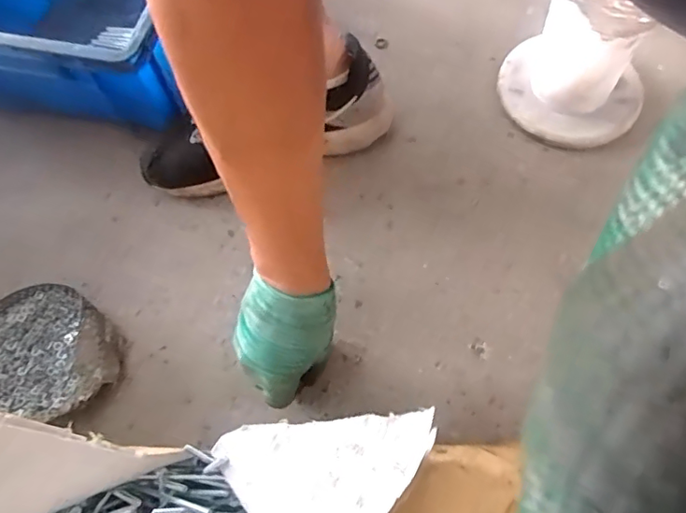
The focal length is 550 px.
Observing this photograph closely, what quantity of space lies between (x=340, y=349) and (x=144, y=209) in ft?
0.972

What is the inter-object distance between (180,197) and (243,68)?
0.375 m

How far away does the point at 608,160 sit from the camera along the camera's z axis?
0.635 m

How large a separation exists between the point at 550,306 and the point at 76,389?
1.583 feet

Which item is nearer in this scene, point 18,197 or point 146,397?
point 146,397

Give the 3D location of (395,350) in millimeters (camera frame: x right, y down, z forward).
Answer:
(55, 97, 562)

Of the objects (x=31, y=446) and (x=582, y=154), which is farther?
(x=582, y=154)

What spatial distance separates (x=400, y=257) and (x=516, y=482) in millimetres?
273

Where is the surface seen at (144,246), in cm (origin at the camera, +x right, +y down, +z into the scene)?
(-22.7, -1.1, 64.6)

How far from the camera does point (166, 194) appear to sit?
665 millimetres

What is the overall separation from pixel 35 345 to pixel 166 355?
0.132 m

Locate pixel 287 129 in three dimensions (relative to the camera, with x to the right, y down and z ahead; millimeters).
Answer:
(-34, -79, 345)

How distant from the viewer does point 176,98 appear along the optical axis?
2.154ft

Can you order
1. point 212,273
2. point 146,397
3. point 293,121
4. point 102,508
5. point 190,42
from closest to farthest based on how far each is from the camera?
point 190,42, point 293,121, point 102,508, point 146,397, point 212,273

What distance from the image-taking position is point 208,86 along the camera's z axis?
314 mm

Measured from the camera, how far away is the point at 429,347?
0.561 m

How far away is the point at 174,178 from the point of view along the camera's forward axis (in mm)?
645

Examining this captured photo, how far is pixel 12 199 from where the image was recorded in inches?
28.10

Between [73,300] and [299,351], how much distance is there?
0.900 ft

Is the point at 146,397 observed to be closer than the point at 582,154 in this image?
Yes

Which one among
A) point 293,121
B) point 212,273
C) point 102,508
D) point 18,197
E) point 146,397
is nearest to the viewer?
point 293,121

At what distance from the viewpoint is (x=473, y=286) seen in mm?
589

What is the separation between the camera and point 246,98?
0.321m
